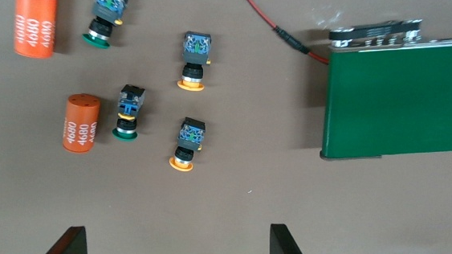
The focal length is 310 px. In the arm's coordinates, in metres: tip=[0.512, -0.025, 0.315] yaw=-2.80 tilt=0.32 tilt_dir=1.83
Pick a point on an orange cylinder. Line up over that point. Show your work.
Orange cylinder: at (35, 6)
Where the gripper would land: (197, 75)
Error right in the image ≈ -0.200 m
Error up in the image ≈ 0.098 m
Image right, in the arm's axes = (cos(yaw), sin(yaw)) = (cos(-2.80), sin(-2.80)) = (-0.942, -0.335)
Image up, in the arm's axes = (-sin(yaw), cos(yaw)) = (0.335, -0.942)
Move = error right × image right + error up × image up = -0.200 × (-0.942, -0.335) + 0.098 × (0.335, -0.942) = (0.221, -0.025) m
New position = tip + move = (0.512, -0.025) + (0.221, -0.025) = (0.733, -0.050) m
Distance to move = √(0.221² + (-0.025)²) = 0.222 m
Lined up already (within 0.02 m)? 0.222 ≥ 0.02, so no
